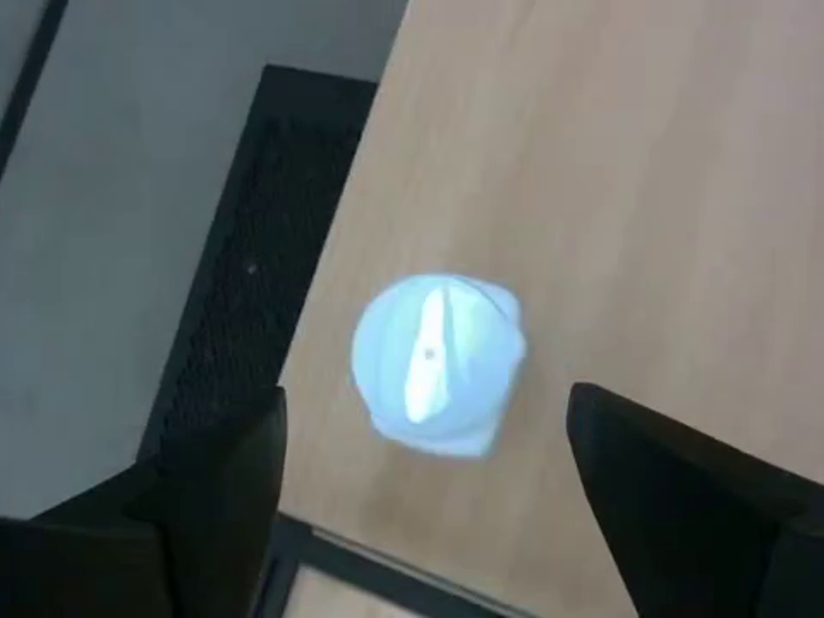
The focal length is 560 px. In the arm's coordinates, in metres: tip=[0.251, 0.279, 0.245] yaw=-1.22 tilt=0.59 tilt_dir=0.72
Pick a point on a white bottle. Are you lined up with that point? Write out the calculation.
White bottle: at (436, 344)
Where the gripper would land: (439, 413)
Error right in the image ≈ 0.000 m
Error up in the image ≈ 0.015 m
Image right, in the arm's axes = (cos(yaw), sin(yaw)) = (cos(-1.22), sin(-1.22)) = (0.344, -0.939)
Image up, in the arm's axes = (-sin(yaw), cos(yaw)) = (0.939, 0.344)
Move = error right × image right + error up × image up = 0.000 × (0.344, -0.939) + 0.015 × (0.939, 0.344) = (0.014, 0.005) m
Goal = tip + move = (0.251, 0.279) + (0.014, 0.005) = (0.265, 0.284) m
Distance to move = √(0.014² + 0.005²) = 0.015 m
Lined up (within 0.02 m)? 0.015 < 0.02, so yes
